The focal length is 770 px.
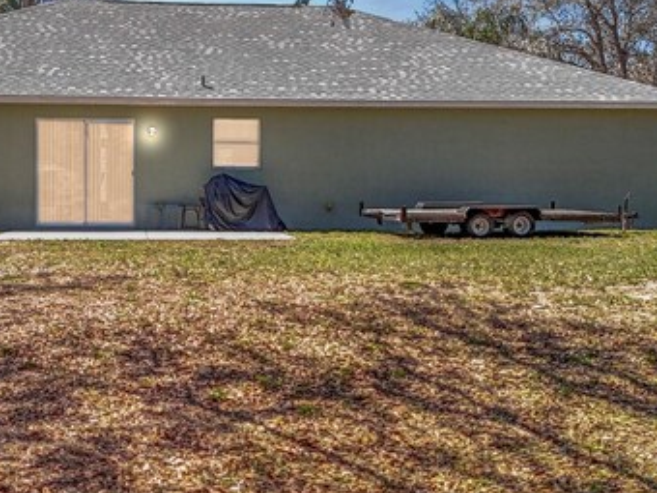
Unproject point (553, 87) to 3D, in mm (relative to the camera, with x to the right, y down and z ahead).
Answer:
(4672, -3359, 16809)

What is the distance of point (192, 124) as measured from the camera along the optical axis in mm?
14998

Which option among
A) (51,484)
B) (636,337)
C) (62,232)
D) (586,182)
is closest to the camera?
(51,484)

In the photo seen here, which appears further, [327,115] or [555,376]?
[327,115]

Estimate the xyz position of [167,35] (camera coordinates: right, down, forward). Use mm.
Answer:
(-3792, -4972, 17573)

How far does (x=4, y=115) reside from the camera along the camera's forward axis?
1415 cm

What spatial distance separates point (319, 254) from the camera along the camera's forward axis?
11.1 m

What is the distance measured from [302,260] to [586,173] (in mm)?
8795

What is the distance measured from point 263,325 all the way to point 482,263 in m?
4.60

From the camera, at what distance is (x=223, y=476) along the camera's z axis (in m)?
4.08

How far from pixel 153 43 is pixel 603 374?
45.0 feet

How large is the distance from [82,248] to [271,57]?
24.7ft

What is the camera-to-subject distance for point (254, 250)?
11.5 m

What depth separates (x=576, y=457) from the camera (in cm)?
462

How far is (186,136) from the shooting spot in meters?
15.0

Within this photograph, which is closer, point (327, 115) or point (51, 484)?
point (51, 484)

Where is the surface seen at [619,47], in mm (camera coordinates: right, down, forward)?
(9292, -6484, 26048)

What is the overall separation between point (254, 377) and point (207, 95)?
10147mm

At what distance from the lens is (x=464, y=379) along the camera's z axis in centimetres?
572

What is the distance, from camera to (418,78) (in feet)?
54.5

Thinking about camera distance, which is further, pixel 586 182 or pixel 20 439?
pixel 586 182

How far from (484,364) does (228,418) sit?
2.15 m

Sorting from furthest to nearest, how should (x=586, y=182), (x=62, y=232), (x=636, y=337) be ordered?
(x=586, y=182) → (x=62, y=232) → (x=636, y=337)
